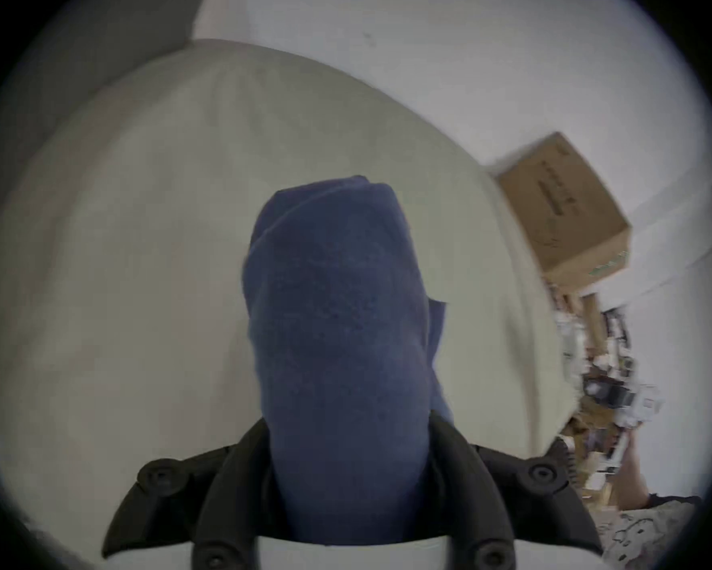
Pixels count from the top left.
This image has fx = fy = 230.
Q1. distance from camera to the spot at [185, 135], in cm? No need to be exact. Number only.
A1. 19

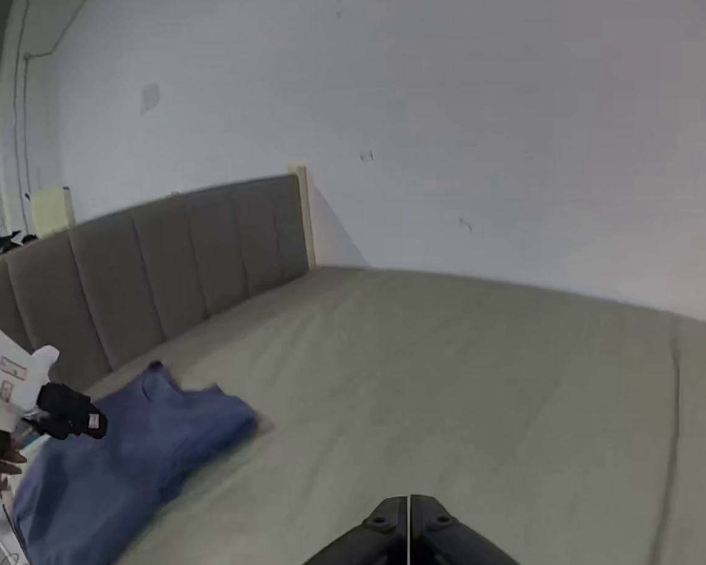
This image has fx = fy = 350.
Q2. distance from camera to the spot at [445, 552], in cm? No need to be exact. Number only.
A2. 6

